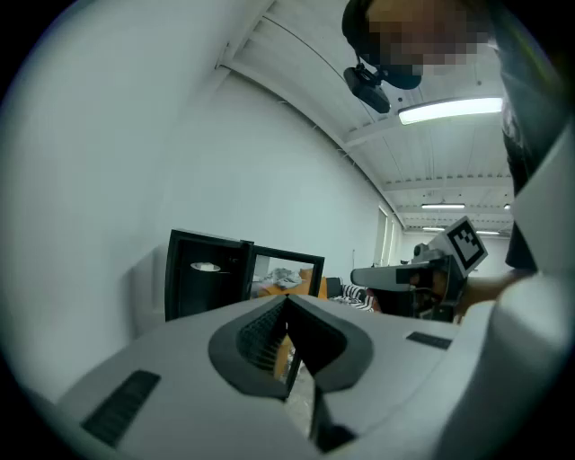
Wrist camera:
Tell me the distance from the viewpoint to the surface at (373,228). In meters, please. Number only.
2.66
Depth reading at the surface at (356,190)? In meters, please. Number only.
2.23
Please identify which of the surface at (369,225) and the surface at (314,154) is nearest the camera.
surface at (314,154)
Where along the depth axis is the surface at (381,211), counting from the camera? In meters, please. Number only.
2.95
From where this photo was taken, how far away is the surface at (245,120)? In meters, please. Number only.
1.14
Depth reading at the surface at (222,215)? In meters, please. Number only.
1.10
